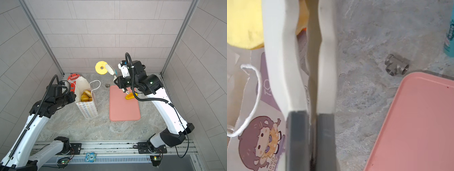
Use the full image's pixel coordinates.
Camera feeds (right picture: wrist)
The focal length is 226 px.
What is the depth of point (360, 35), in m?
0.58
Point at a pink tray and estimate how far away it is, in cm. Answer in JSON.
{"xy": [434, 160], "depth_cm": 42.0}
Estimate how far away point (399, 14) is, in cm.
56.4
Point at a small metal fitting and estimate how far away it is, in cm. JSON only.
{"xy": [397, 65], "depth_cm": 49.6}
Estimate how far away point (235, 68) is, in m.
0.41
